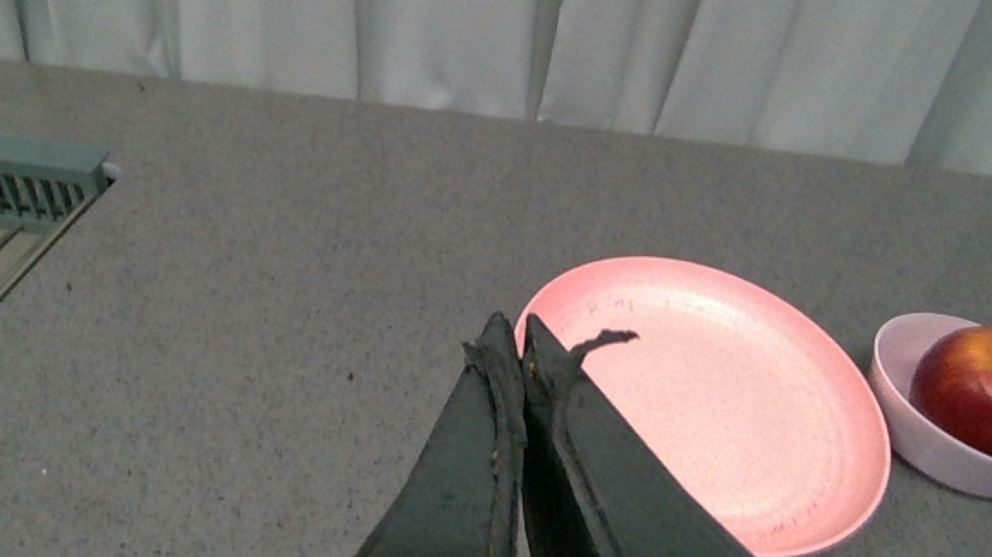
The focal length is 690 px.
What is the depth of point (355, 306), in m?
0.498
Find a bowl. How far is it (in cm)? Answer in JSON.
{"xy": [917, 416], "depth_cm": 39.8}
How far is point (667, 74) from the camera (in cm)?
70.6
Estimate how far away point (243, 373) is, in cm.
44.3
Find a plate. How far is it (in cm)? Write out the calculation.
Pixel: (716, 394)
Endpoints: (585, 265), (872, 514)
Span in the image = √((872 − 585)² + (514 − 265)²) = 380 px
True span ≈ 22.4 cm
Distance = focal length × true span ÷ span in the image = 690 × 22.4 ÷ 380 = 40.7 cm
